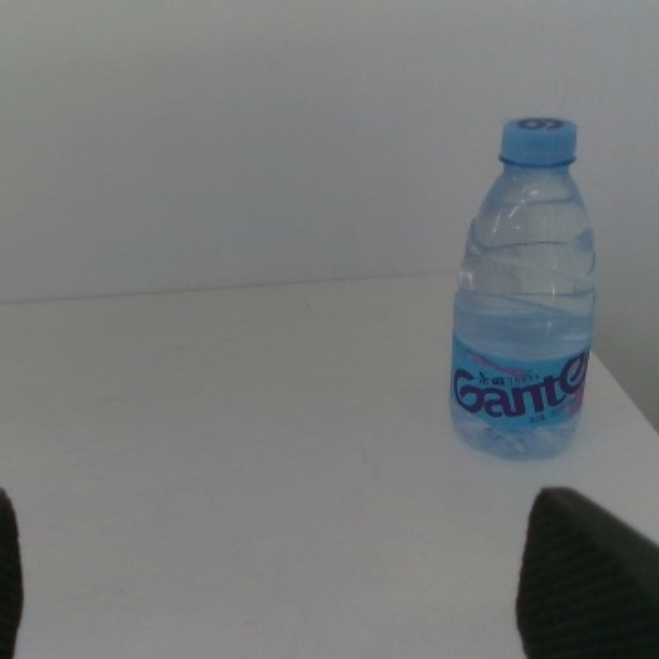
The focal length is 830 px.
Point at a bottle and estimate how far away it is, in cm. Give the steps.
Location: (522, 337)
Opposite edges: (516, 458), (534, 118)
Size in pixels = √((534 - 516)² + (458 - 118)²) = 340 px
Physical size ≈ 16.0 cm
Distance from the camera = focal length · physical size / size in pixels = 830 · 16.0 / 340 = 39.1 cm
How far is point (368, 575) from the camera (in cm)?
34.6
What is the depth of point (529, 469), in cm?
40.1
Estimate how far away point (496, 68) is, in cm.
54.8
